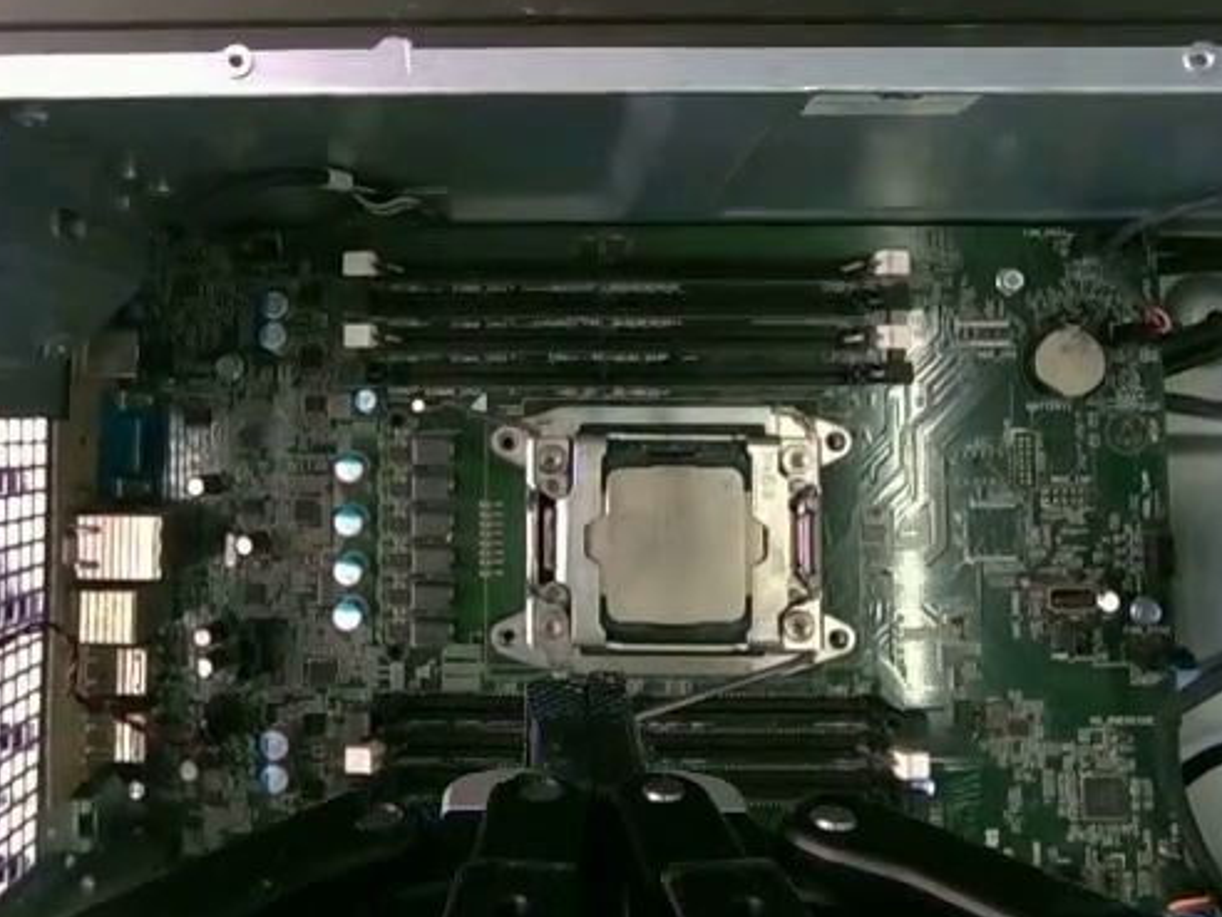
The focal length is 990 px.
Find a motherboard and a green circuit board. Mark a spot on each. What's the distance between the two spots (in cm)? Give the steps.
Motherboard: at (423, 468), depth: about 28.3 cm
Green circuit board: at (992, 513), depth: about 28.3 cm
Offset across the image: about 16.4 cm
Depth offset = 28.3 - 28.3 = 0.0 cm
Total distance = sqrt(offset across the image^2 + depth offset^2) = sqrt(16.4^2 + 0.0^2) = 16.4 cm
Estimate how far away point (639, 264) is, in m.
0.29
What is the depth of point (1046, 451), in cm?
28.3
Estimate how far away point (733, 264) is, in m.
0.29
